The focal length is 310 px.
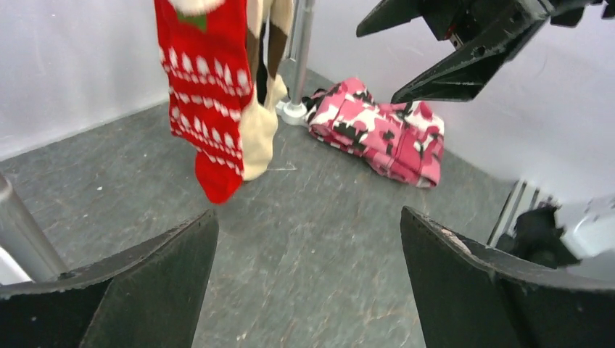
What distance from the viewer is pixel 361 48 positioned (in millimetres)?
843

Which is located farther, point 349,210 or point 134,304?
point 349,210

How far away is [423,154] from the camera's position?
68.1cm

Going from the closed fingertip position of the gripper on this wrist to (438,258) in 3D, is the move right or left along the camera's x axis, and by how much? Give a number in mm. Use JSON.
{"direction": "right", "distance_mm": 43}

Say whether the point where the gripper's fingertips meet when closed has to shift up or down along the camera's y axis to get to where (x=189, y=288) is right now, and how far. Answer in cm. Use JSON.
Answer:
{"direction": "down", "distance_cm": 2.2}

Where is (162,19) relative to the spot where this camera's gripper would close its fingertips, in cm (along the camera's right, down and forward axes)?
(-13.0, -15.4, 12.3)

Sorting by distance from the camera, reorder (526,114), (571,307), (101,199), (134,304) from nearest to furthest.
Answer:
1. (571,307)
2. (134,304)
3. (101,199)
4. (526,114)

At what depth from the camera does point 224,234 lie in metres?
0.501

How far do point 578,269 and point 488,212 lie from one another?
18.4cm

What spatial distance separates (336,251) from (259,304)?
0.495 feet

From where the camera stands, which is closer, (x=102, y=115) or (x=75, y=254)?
(x=75, y=254)

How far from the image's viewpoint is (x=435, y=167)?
665 millimetres

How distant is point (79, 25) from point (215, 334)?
1.785 feet

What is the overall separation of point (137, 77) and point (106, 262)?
26.80 inches

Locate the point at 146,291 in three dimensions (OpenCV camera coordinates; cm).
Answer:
(-4.4, 3.1, 8.3)

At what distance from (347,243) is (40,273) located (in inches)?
15.73

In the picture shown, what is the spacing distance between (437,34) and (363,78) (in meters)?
0.579

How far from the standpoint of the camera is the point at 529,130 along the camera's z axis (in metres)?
0.690

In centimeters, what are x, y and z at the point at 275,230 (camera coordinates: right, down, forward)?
(-6.2, 9.3, 52.3)

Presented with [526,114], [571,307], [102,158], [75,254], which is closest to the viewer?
[571,307]

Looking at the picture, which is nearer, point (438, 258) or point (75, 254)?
point (438, 258)

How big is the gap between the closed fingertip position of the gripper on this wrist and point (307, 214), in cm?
41.4

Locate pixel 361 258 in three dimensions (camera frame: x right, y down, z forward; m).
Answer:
(0.081, 0.138, 0.518)

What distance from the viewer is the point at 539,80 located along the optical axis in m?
0.634

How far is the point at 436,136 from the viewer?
2.450 ft

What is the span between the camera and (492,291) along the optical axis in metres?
0.073

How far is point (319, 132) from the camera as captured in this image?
67.9 centimetres
